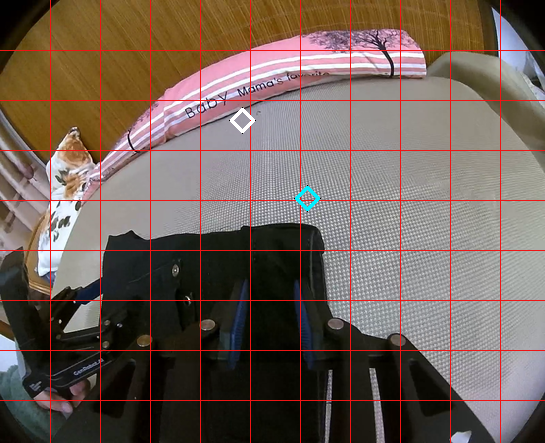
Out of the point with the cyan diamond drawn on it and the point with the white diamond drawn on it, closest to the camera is the point with the cyan diamond drawn on it.
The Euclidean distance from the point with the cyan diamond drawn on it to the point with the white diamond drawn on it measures 22.7 cm.
